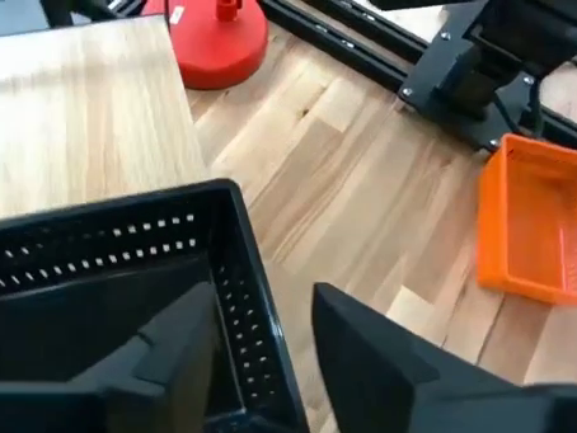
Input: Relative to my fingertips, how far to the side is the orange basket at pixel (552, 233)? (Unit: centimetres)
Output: 32 centimetres to the right.
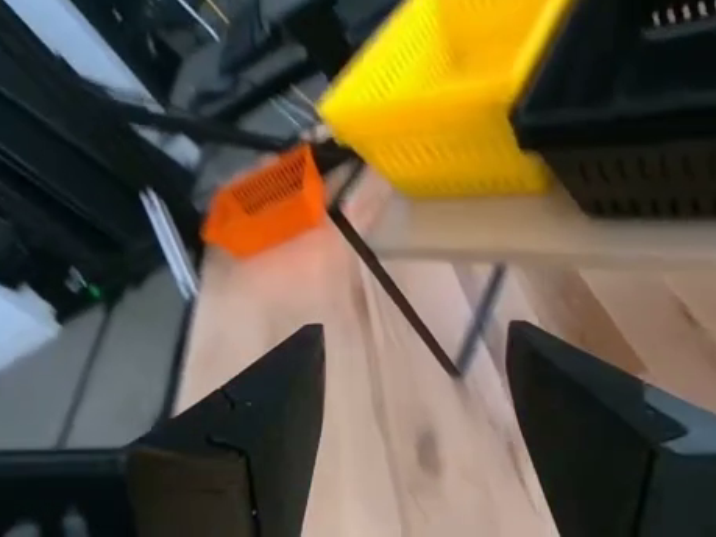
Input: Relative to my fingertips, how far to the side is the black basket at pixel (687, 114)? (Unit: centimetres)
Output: 8 centimetres to the right.
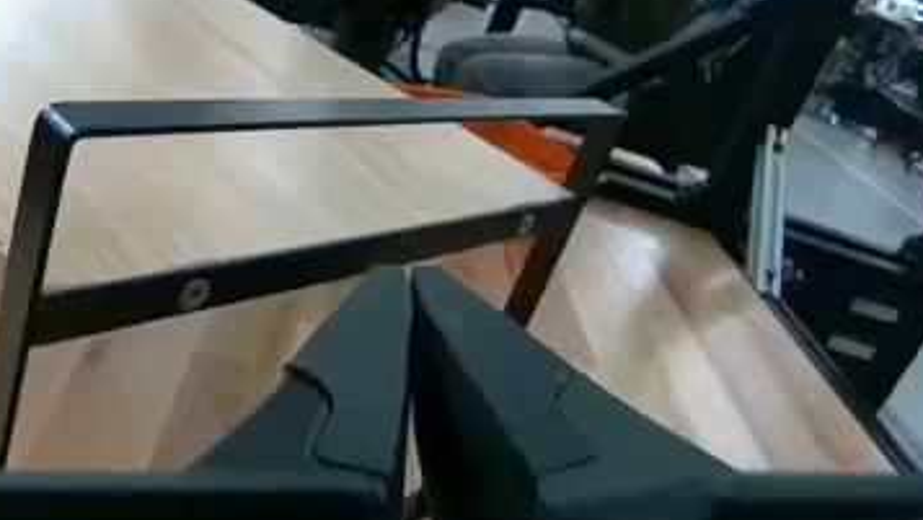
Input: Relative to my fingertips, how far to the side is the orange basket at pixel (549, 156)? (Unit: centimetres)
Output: 6 centimetres to the right.
